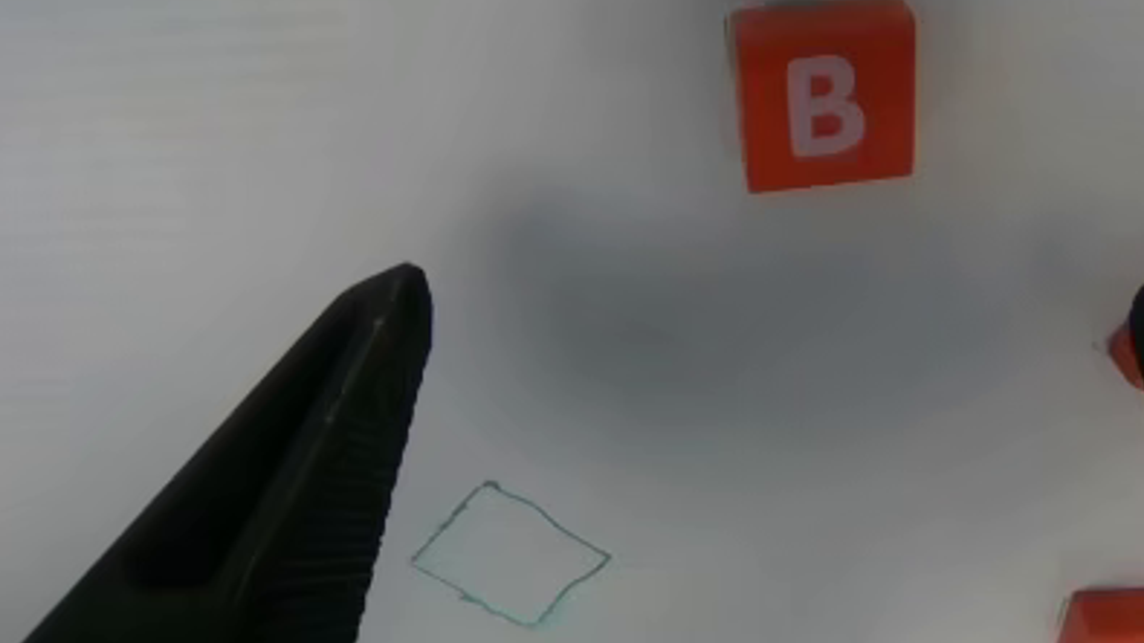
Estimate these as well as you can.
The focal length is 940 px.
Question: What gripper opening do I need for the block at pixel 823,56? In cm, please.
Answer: about 2.9 centimetres

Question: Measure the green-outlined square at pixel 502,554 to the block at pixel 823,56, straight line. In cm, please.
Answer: about 14.9 centimetres

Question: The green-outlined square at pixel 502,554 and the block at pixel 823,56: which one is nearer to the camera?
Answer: the block

